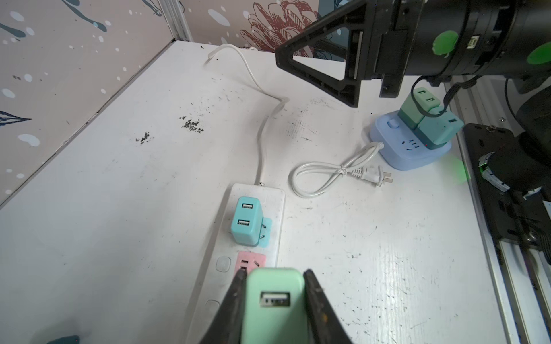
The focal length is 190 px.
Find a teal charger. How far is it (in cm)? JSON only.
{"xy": [247, 216], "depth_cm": 20.9}
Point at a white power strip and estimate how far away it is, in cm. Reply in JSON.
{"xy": [217, 282], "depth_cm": 21.8}
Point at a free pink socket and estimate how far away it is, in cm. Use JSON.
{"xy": [251, 261], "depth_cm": 22.8}
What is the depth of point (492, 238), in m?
0.257
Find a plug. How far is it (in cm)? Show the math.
Pixel: (374, 175)
Edges: (360, 168), (392, 181)
Apparent span = √((392 - 360)² + (181 - 168)²) = 35 px
True span ≈ 5.0 cm
Distance = focal length × true span / apparent span = 190 × 5.0 / 35 = 27.1 cm
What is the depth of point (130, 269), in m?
0.257
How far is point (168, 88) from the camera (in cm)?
45.7
